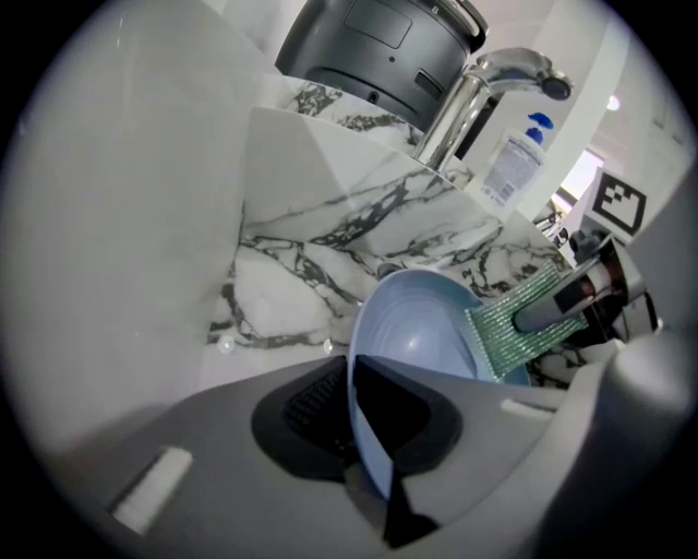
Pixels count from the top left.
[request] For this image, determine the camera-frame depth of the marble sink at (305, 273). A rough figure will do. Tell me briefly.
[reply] About 164 mm from the camera.
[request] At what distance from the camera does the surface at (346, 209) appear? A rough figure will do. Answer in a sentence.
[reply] The depth is 170 mm.
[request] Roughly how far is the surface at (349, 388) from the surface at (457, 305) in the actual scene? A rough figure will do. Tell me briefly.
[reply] approx 177 mm
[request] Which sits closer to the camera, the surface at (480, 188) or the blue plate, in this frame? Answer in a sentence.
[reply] The blue plate is nearer.
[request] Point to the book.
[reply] This photo doesn't show any book.
